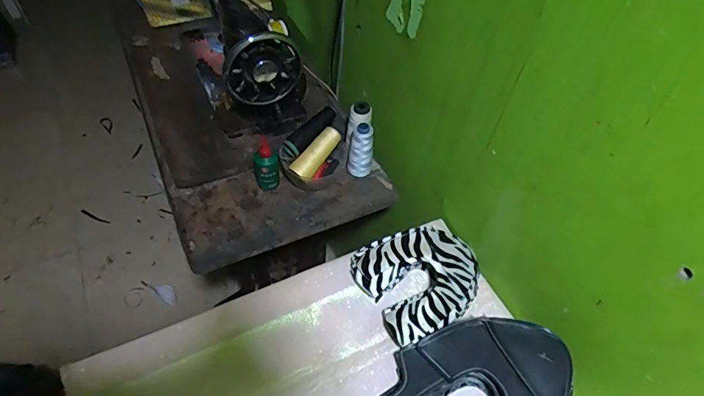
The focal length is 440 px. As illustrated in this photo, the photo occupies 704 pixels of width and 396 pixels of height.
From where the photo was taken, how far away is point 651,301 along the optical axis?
46.4cm

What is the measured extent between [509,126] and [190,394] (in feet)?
1.824

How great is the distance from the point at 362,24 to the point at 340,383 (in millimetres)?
660

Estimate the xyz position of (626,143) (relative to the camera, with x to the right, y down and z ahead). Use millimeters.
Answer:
(268, -54, 434)

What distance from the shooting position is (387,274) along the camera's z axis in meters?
0.670

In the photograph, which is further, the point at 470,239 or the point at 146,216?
the point at 146,216

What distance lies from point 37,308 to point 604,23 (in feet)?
5.649

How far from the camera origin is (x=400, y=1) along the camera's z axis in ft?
2.389

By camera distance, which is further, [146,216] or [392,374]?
[146,216]

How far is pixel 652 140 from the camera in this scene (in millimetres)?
409

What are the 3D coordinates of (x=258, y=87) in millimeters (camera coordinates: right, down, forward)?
(-170, -203, 811)

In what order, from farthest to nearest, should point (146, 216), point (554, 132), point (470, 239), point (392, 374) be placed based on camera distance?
point (146, 216), point (470, 239), point (392, 374), point (554, 132)

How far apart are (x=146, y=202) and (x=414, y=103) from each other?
4.342ft

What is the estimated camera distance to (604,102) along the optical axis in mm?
442

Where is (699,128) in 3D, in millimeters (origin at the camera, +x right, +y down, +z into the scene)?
(287, -58, 367)

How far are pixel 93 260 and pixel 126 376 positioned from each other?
3.750 ft

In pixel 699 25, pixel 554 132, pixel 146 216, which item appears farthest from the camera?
pixel 146 216

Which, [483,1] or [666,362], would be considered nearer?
[666,362]

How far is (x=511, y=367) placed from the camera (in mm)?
561

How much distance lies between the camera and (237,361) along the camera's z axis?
24.69 inches

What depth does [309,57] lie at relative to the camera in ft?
3.931

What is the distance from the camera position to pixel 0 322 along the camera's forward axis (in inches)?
56.17

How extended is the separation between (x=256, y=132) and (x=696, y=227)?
72.3 centimetres
